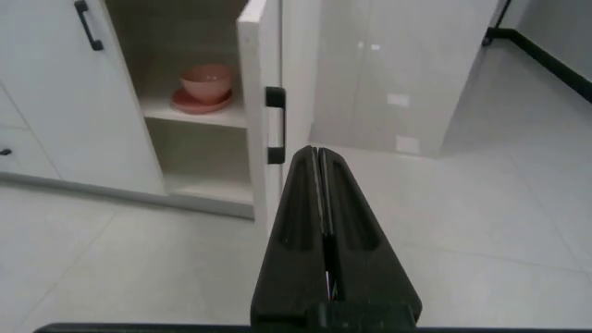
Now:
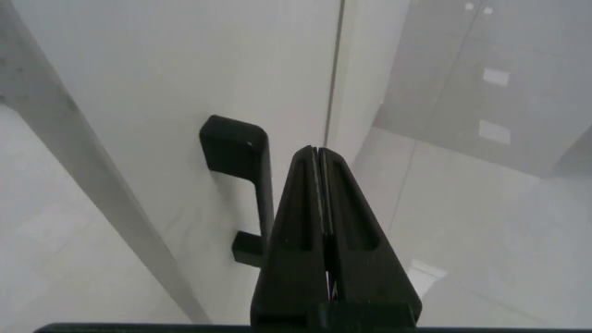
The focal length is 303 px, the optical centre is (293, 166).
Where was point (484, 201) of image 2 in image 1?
[401, 182]
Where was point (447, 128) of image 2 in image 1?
[364, 133]
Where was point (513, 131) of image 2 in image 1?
[409, 128]
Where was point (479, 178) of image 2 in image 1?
[395, 167]
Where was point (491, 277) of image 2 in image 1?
[415, 232]
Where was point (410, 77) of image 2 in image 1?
[329, 98]
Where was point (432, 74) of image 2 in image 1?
[344, 94]
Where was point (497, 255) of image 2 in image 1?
[416, 217]
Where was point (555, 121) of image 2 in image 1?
[433, 116]
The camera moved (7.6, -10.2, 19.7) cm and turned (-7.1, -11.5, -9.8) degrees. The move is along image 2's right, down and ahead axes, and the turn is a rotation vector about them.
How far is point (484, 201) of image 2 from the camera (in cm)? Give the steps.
Same point in image 1: (401, 182)
Lens distortion: small
Without the rotation = (401, 182) rotated by (7.1, 11.5, 9.8) degrees = (474, 170)
Shift in y = 170 - 201 = -31 px
Pixels from centre = 170 - 166 = 4 px
Depth = (focal length * move down - pixels from centre * move ahead) / shift = (303 * (-10.2) - 4 * 19.7) / (-31) = (-3090.6 - 78.8) / (-31) = -3169.4 / (-31) = 102.2 cm
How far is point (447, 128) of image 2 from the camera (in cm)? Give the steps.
Same point in image 1: (364, 133)
Lens distortion: small
Without the rotation = (364, 133) rotated by (7.1, 11.5, 9.8) degrees = (443, 110)
Shift in y = 110 - 128 = -18 px
Pixels from centre = 110 - 166 = -56 px
Depth = (focal length * move down - pixels from centre * move ahead) / shift = (303 * (-10.2) - (-56) * 19.7) / (-18) = (-3090.6 - (-1103.2)) / (-18) = -1987.4 / (-18) = 110.4 cm
